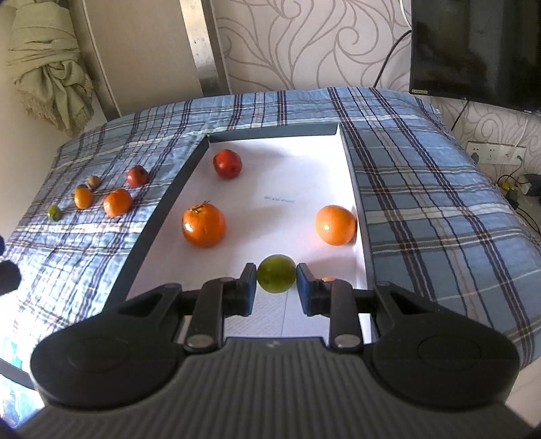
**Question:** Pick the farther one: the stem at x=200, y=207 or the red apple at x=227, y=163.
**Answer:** red apple

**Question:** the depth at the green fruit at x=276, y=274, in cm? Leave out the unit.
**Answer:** 14.2

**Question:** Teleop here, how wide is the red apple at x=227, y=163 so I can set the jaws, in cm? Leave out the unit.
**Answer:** 3.2

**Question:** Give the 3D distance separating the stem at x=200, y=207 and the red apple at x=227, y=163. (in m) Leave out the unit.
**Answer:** 0.087

